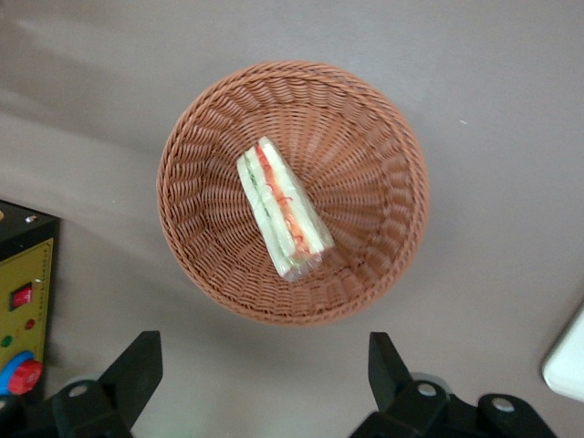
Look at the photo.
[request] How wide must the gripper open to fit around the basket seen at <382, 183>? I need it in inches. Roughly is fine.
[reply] about 11 inches
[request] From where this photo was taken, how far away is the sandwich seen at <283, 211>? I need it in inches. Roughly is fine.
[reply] about 13 inches
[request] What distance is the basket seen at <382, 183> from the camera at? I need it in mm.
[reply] about 408 millimeters
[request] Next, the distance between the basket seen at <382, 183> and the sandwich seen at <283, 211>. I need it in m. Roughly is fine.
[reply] about 0.14 meters
